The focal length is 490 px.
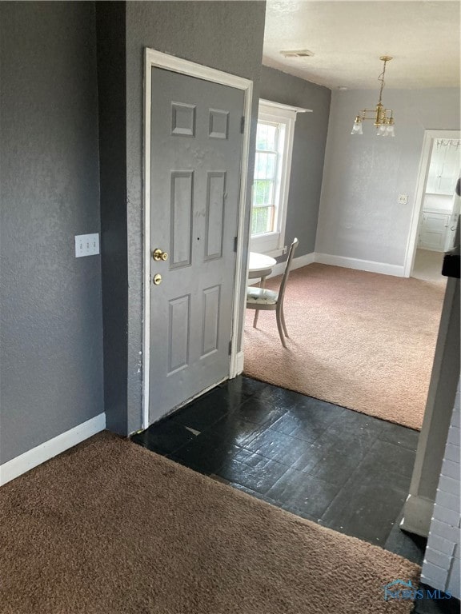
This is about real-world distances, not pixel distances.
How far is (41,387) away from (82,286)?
0.54 meters

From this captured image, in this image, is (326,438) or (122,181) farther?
(326,438)

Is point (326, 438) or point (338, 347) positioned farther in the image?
point (338, 347)

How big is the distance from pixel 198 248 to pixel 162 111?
801 mm

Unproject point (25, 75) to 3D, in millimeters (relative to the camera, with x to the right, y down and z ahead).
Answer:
(-852, -962, 2018)

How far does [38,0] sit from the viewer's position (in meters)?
2.00

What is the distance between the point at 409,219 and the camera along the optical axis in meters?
6.66

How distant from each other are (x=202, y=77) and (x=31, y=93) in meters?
0.98

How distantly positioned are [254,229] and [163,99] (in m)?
3.52

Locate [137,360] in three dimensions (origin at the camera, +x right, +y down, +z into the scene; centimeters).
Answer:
(-51, 29, 266)

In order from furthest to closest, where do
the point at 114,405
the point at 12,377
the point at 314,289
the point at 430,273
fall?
the point at 430,273 > the point at 314,289 > the point at 114,405 > the point at 12,377

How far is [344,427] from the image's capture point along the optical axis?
2988 mm

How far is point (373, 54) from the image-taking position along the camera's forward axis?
437 cm

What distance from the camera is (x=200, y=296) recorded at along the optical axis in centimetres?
303

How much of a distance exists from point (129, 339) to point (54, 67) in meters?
1.32

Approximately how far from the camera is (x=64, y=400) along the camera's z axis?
8.29 ft

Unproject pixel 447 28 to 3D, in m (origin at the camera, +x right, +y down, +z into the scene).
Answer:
(1.51, -1.94, 3.38)

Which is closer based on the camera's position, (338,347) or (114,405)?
(114,405)

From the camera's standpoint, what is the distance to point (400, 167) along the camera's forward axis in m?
6.57

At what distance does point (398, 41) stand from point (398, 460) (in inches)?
126

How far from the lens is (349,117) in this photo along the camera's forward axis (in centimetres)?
676

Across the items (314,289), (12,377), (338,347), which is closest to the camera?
(12,377)

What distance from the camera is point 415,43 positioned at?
3.87 m
